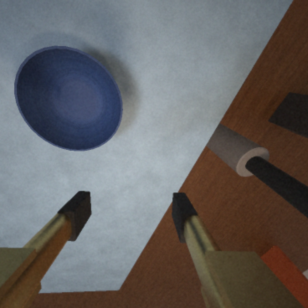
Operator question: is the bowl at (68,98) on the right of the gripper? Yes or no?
No.
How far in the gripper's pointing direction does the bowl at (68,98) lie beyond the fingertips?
16.8 cm.
